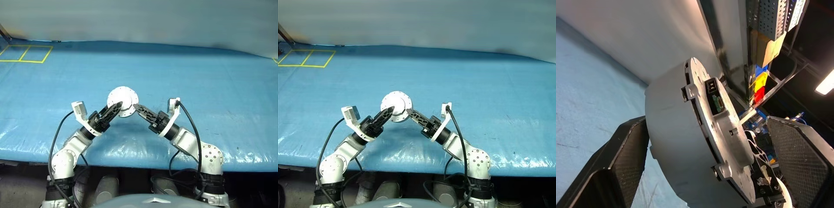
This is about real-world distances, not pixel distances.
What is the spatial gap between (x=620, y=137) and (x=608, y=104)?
0.35m

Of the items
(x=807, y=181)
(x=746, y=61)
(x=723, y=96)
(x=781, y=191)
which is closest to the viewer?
(x=807, y=181)

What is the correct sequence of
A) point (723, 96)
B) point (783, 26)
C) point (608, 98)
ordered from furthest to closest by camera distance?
point (783, 26)
point (608, 98)
point (723, 96)

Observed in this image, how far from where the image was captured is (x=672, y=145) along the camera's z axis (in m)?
0.07

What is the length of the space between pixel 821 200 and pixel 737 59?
78.6 centimetres

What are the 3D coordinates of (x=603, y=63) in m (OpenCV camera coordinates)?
(-0.290, -0.132, 0.538)

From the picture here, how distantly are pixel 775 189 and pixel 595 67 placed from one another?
505 mm

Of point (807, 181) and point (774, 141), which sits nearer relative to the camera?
point (807, 181)

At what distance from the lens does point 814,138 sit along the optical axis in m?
0.07

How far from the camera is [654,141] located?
7.8 cm

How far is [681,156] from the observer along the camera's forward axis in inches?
2.91

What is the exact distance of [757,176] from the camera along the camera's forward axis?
15.3 cm

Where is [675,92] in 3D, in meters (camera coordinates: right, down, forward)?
(-0.009, -0.006, 0.080)

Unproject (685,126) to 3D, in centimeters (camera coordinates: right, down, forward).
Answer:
(-0.4, 0.9, 7.2)

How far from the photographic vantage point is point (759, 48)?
0.65m

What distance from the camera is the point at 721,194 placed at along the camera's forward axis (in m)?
0.08

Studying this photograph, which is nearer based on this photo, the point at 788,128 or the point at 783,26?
the point at 788,128

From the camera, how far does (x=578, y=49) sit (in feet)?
1.51

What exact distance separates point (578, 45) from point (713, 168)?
1.849 ft

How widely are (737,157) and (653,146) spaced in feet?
0.14

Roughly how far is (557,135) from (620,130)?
0.670 ft

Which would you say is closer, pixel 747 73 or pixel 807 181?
pixel 807 181

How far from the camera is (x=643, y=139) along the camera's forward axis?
89 mm
